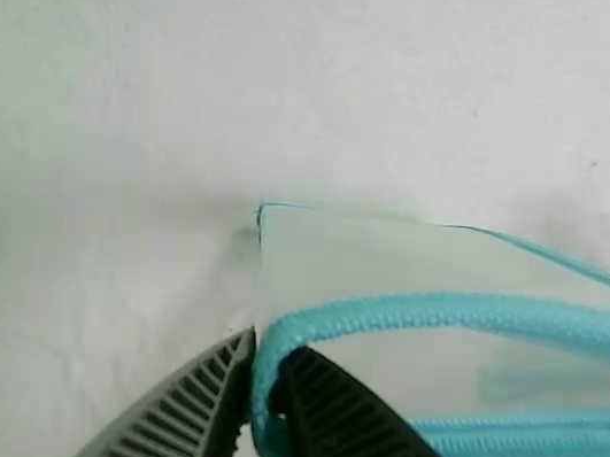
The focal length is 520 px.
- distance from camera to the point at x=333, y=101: 30.6 centimeters
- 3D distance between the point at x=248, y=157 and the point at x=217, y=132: 2.3 centimeters
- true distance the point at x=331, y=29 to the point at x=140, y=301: 19.1 centimeters
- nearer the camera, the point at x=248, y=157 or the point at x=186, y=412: the point at x=186, y=412
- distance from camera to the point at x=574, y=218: 32.7 centimeters
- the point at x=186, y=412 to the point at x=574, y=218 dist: 29.7 centimeters
